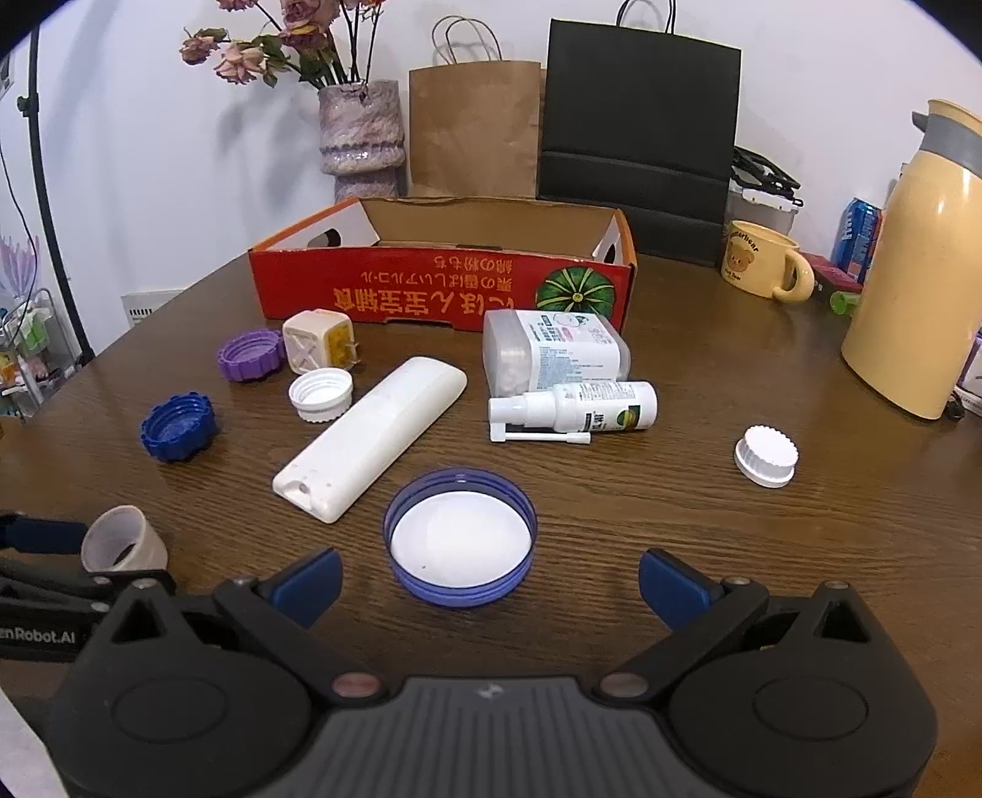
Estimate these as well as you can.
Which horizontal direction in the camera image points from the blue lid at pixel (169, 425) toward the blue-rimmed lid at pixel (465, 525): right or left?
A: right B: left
A
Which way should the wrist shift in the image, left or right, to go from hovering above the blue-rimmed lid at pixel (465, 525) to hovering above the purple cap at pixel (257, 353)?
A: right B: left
B
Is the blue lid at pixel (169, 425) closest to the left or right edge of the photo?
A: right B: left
B
